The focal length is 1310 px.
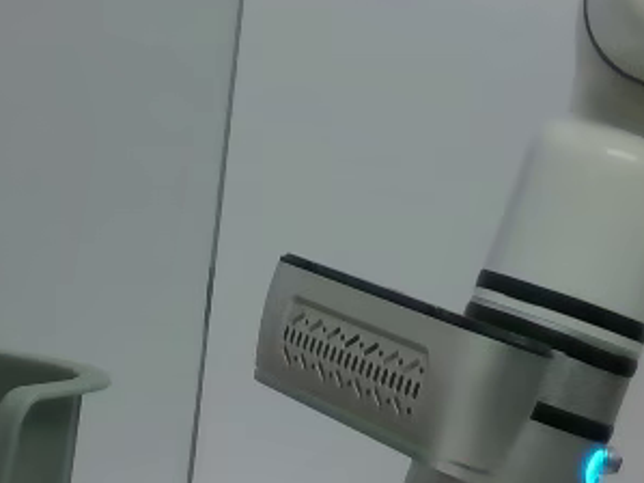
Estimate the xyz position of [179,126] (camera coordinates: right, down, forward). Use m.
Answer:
(-0.099, -0.081, 0.916)

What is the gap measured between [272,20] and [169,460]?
1.096ft

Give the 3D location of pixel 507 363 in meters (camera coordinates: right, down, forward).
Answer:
(0.060, 0.040, 0.439)

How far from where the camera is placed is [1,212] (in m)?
0.736

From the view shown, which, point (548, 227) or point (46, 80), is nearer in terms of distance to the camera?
point (548, 227)

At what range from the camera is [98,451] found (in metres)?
0.860

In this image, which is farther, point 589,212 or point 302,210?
point 302,210

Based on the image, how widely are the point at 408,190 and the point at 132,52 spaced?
22.3cm

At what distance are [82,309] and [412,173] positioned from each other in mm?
260

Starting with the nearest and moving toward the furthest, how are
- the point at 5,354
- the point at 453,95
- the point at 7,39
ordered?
1. the point at 5,354
2. the point at 7,39
3. the point at 453,95

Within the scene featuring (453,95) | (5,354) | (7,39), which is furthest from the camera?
(453,95)

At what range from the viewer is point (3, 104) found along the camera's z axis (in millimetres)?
728

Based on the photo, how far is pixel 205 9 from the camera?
0.934 m

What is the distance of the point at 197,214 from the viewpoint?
3.129 feet

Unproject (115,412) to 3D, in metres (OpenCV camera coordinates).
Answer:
(-0.139, 0.116, 0.876)

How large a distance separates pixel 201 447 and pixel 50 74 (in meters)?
0.342

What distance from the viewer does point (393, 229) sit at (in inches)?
37.15

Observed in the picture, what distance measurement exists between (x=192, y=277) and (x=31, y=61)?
258 millimetres

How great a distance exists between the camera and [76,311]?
81.8cm

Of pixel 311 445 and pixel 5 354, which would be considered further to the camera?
pixel 311 445

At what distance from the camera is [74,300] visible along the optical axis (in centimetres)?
81.7

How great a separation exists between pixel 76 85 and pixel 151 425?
0.868 ft

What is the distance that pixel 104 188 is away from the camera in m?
0.835
